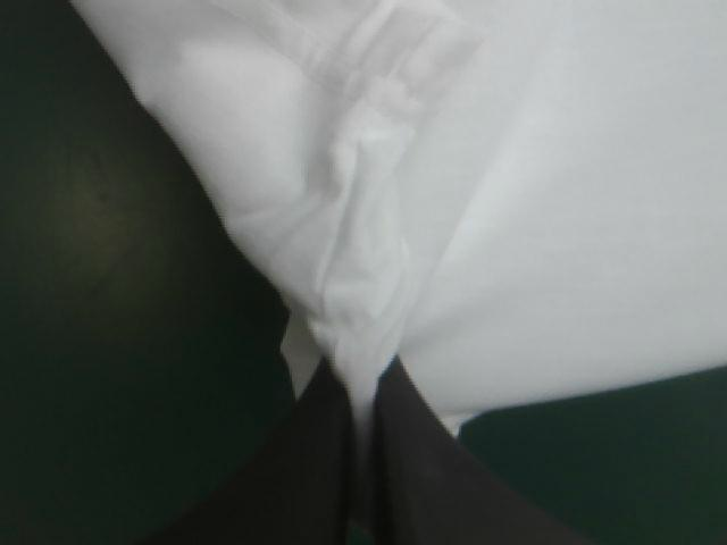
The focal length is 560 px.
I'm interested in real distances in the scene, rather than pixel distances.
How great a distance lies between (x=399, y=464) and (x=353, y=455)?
0.084 ft

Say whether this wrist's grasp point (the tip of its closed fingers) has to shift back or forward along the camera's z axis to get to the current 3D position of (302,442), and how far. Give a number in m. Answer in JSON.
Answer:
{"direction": "back", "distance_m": 0.038}

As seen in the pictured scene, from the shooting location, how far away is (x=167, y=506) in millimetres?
195

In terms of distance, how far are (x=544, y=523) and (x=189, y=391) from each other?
0.146 m

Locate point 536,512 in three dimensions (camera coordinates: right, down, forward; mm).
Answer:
(20, 31, 65)

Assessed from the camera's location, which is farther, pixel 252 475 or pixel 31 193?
pixel 31 193

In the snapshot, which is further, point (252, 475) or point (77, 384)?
point (77, 384)

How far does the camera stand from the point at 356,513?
0.102 metres

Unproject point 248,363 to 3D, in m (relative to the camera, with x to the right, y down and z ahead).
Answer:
(-0.036, 0.039, 0.184)

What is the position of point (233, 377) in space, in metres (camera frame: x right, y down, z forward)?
(-0.041, 0.044, 0.185)

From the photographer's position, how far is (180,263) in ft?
0.574

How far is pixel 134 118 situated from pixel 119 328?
0.217ft

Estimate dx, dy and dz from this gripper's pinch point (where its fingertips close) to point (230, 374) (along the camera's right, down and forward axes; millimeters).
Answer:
(-44, 11, 65)

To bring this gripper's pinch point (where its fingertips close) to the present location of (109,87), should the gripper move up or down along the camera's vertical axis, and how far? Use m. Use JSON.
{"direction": "up", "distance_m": 0.076}

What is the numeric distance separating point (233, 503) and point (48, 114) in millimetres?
139

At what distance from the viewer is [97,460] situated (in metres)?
0.190

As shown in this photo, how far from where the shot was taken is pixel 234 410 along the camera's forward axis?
188 millimetres

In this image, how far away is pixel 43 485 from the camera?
191mm

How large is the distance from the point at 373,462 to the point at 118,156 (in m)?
0.118

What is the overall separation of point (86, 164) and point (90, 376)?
0.069 m

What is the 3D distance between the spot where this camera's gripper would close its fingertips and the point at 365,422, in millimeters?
20

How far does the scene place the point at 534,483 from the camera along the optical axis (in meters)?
0.195

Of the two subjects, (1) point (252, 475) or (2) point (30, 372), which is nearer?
(1) point (252, 475)

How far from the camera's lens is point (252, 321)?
18.0 cm

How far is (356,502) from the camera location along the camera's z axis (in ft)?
0.333
